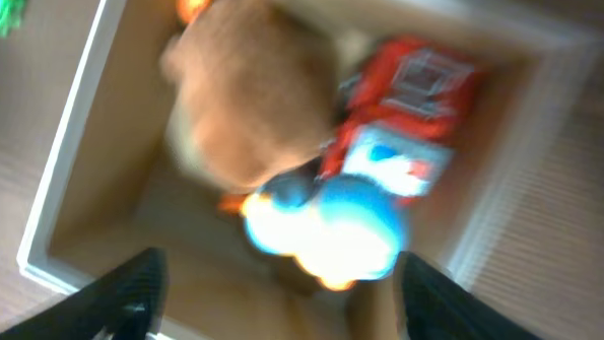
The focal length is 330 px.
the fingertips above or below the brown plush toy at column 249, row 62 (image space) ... below
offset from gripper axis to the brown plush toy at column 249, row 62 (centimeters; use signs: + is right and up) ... [-1.4, 4.5]
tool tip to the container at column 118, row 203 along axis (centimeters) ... 11.6
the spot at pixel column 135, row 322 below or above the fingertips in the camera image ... below
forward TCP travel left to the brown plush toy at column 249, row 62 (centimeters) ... 9.7
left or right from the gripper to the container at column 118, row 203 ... left
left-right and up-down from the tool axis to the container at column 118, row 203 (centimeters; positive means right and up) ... [-10.8, -5.0]
